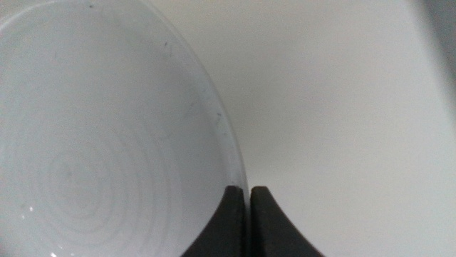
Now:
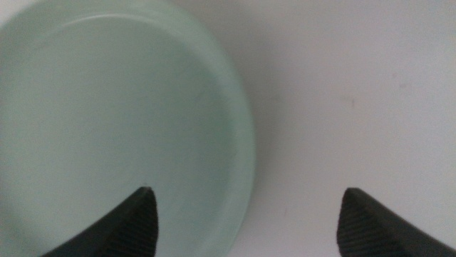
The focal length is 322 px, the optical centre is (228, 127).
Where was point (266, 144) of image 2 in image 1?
out of view
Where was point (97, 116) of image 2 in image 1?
out of view
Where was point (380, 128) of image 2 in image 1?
out of view
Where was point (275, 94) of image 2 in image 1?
out of view
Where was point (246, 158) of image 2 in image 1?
out of view
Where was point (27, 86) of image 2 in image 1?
out of view
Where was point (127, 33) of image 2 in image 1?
out of view
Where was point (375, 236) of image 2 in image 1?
on the gripper
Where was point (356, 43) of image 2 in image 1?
out of view
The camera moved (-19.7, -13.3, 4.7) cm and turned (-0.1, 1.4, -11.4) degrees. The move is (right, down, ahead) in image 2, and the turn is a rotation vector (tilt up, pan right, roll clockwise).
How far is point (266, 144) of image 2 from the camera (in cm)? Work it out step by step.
Same point in image 1: out of view, so can't triangulate
Depth ~ 19.4 cm
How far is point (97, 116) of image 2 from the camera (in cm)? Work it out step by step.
Same point in image 1: out of view, so can't triangulate
Depth ~ 20.0 cm
